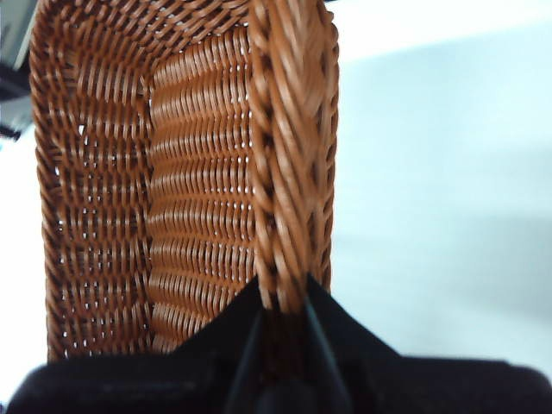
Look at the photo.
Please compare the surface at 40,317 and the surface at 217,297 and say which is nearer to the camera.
Of the surface at 40,317 and the surface at 217,297, the camera is closer to the surface at 217,297.

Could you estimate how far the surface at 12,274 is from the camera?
The surface at 12,274 is at a depth of 0.671 m.

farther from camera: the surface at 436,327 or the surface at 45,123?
From the camera's viewpoint, the farther of the surface at 436,327 and the surface at 45,123 is the surface at 436,327.

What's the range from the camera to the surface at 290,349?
Seen from the camera, the surface at 290,349 lies at a depth of 0.106 m.

